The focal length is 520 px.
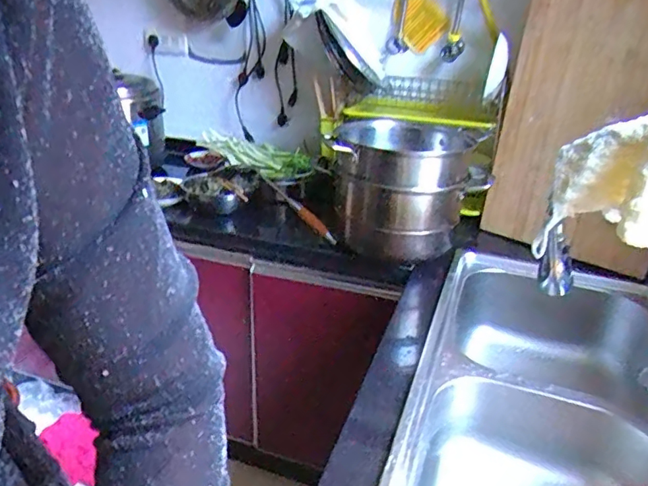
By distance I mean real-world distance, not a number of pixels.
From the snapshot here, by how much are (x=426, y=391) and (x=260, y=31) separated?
1.035 m

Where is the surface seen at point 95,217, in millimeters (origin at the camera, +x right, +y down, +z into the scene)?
(-101, -11, 230)

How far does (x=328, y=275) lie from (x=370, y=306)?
4.38 inches

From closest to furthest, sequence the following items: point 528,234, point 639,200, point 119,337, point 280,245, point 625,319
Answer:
point 119,337, point 639,200, point 625,319, point 280,245, point 528,234

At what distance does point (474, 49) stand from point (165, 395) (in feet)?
3.496

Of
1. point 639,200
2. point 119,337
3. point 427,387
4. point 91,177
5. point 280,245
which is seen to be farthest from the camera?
point 280,245

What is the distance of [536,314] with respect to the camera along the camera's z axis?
107.2 cm

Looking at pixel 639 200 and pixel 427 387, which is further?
pixel 427 387

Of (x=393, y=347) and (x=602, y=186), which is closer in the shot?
(x=602, y=186)

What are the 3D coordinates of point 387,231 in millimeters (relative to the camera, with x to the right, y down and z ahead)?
(119, -22, 978)

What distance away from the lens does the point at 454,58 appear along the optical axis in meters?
1.220

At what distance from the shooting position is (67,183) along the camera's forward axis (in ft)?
0.704

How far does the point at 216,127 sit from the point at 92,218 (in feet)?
4.055

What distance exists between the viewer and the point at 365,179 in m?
0.951

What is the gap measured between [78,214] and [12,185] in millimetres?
37

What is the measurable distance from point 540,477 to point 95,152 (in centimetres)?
70.4

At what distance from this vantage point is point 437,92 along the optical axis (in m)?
1.156

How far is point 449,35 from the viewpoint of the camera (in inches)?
47.09

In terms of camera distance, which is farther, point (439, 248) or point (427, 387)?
point (439, 248)

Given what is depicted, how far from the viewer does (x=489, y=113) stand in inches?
44.28

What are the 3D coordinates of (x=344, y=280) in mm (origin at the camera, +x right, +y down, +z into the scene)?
(42, 80, 1089)

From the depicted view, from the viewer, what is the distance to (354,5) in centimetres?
114.9

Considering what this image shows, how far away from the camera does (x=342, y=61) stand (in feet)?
3.679
